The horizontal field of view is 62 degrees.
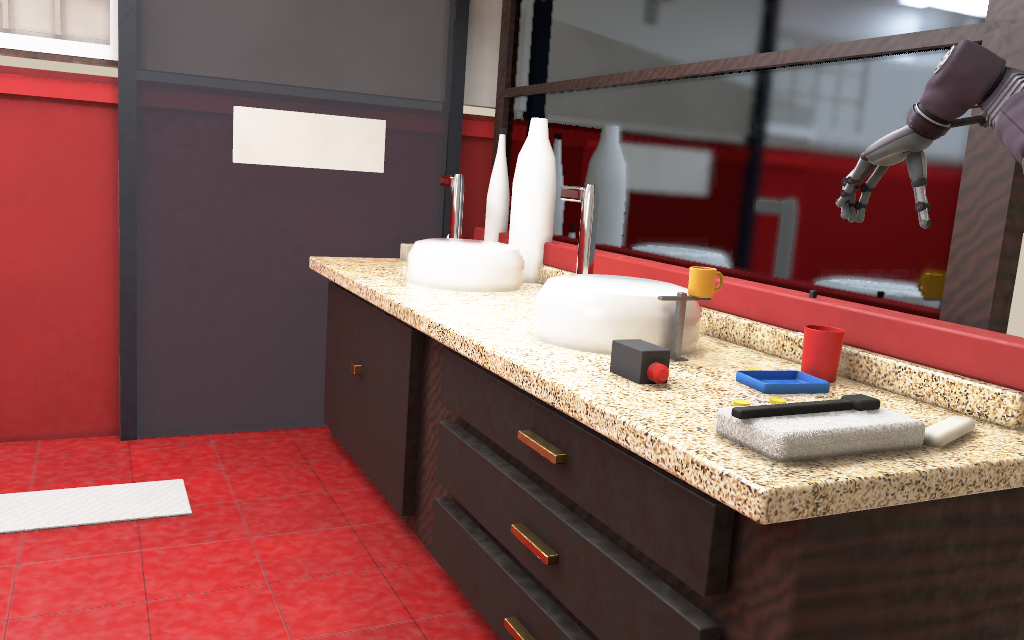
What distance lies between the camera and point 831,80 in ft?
8.06

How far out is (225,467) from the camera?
146.44 inches

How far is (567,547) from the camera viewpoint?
6.595 feet

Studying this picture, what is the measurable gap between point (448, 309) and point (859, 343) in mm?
1284

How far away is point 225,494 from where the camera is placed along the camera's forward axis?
3424 millimetres

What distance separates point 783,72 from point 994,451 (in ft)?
4.65

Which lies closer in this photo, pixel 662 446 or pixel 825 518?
pixel 825 518

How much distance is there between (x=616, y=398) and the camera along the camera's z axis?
183.0 centimetres

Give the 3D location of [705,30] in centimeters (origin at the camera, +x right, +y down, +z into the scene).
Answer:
(66.6, -99.7, 295.8)

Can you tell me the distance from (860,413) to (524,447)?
2.849 ft

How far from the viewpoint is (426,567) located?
292.0 centimetres

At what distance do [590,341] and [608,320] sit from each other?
76 millimetres

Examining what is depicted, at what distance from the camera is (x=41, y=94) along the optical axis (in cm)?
363.4

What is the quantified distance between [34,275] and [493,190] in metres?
2.07

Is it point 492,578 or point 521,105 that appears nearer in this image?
point 492,578

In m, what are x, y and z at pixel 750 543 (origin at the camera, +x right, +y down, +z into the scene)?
(0.426, 0.399, 1.535)

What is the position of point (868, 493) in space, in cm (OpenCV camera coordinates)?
(59.4, 28.9, 143.1)

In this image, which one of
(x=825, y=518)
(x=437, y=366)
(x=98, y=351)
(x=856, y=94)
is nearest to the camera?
(x=825, y=518)

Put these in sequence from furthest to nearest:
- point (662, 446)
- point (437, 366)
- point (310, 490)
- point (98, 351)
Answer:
point (98, 351)
point (310, 490)
point (437, 366)
point (662, 446)

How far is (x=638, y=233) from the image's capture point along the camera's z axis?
10.936 ft

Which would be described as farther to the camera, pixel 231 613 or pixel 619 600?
pixel 231 613

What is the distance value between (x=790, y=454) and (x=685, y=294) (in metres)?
0.84

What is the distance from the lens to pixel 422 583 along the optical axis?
9.204 ft
